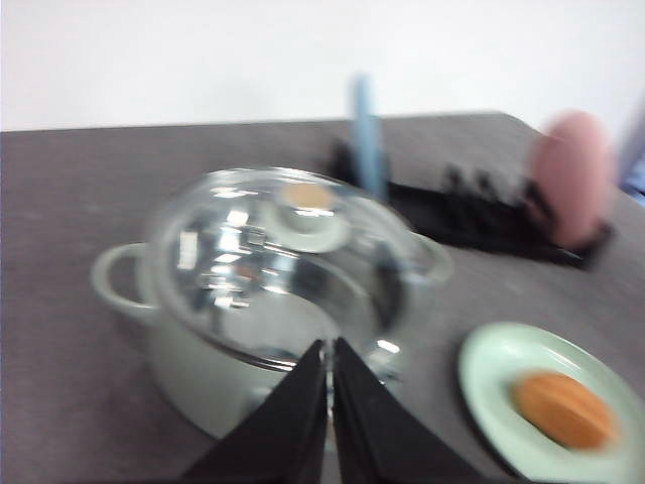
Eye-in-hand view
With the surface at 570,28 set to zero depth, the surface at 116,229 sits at -56 cm.
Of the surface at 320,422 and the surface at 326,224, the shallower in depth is the surface at 320,422.
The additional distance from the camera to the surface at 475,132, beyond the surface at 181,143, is 31 cm.
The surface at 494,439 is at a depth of 45 cm.
